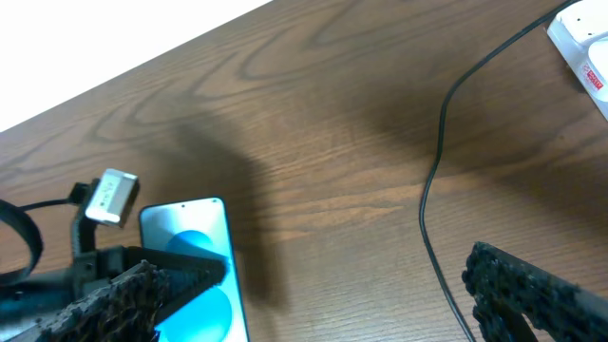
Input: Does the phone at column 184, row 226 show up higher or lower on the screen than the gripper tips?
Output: higher
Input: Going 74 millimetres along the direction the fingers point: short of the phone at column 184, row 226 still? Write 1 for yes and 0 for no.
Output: 1
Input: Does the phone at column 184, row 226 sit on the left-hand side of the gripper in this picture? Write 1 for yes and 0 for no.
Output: 1
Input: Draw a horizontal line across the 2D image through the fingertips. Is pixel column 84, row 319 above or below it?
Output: below
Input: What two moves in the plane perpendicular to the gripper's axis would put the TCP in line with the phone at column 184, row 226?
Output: 106 millimetres to the left, then 91 millimetres down
